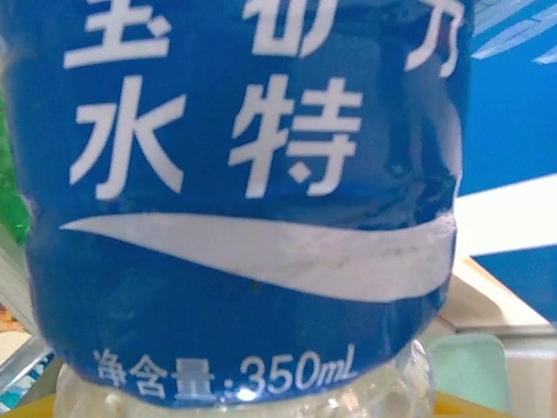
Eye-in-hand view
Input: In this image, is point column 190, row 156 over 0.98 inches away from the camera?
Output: yes
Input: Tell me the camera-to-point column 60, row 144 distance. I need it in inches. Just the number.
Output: 2.4
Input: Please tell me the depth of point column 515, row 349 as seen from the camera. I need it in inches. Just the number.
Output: 30.6
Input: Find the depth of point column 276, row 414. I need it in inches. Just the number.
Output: 2.5
